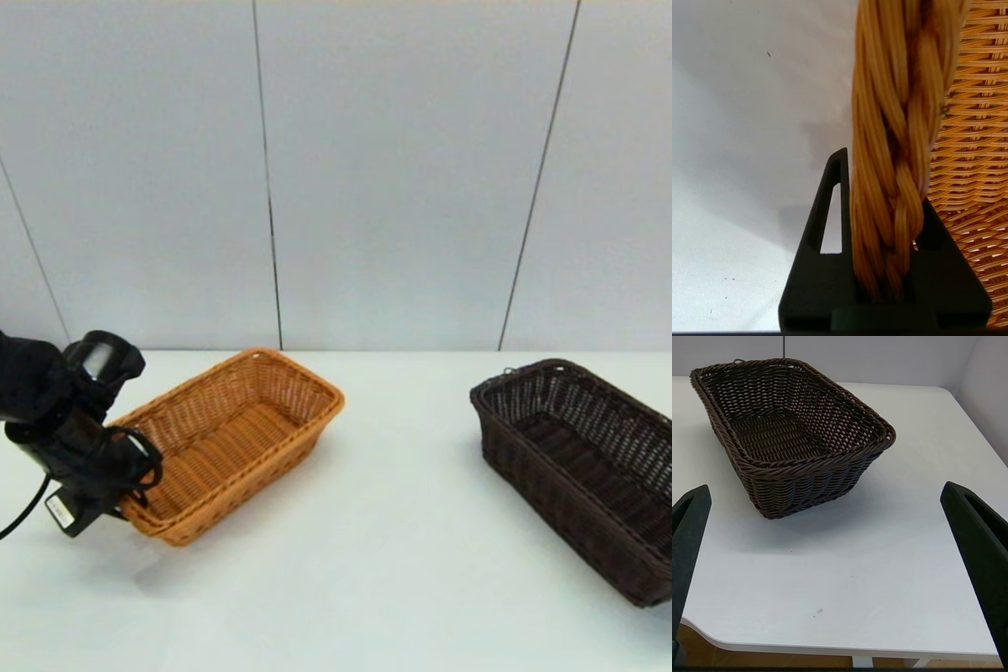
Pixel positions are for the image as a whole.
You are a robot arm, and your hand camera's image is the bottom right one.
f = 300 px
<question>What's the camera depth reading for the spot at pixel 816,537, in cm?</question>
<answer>37 cm</answer>
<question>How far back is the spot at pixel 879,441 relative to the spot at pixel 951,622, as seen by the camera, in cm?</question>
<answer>5 cm</answer>
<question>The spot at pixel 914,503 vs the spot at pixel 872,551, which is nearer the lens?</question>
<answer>the spot at pixel 872,551</answer>
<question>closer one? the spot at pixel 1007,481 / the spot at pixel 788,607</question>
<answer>the spot at pixel 788,607</answer>
